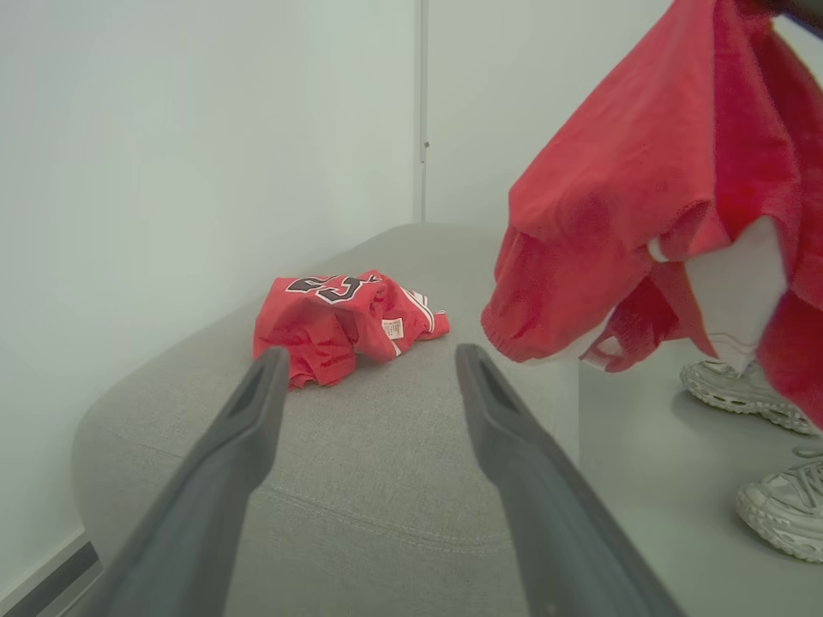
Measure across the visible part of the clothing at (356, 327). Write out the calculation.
True span ≈ 22.9 cm
Edges: (254, 336), (447, 319)
Span in the image = √((447 − 254)² + (336 − 319)²) = 194 px
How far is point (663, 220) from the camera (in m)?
0.131
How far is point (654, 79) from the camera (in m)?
0.142
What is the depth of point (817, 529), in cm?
56.0
